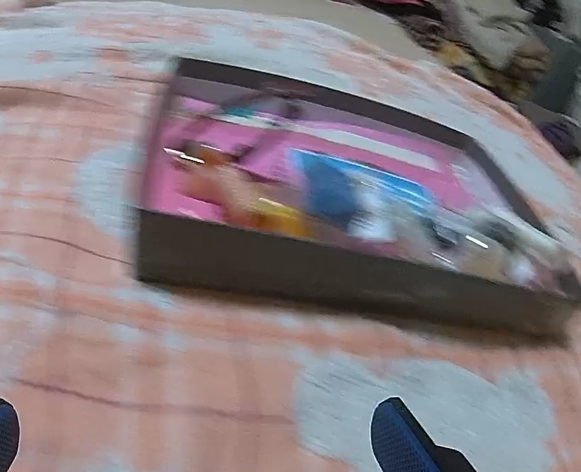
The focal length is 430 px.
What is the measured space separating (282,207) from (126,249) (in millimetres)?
87

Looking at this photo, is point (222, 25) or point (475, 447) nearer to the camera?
point (475, 447)

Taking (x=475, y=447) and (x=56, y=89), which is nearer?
(x=475, y=447)

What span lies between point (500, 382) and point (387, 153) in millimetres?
229

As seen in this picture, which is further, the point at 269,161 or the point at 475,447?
the point at 269,161

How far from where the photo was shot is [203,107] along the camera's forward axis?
1.154 feet

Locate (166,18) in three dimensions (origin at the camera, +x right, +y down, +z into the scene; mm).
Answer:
(-171, -340, 592)

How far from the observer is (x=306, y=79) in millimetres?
502

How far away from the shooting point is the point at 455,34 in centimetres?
159.0

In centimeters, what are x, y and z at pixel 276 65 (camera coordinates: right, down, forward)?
(-0.9, -21.0, 51.1)

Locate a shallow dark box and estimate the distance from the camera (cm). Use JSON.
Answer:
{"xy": [334, 268], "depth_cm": 20.0}

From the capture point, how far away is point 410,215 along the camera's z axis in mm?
271

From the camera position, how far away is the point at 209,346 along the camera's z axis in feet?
0.577

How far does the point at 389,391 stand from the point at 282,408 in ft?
0.189

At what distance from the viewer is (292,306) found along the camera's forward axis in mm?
209

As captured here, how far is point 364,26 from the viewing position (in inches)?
41.46

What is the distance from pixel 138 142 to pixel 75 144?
0.044 metres

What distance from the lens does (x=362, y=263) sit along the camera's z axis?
7.87 inches
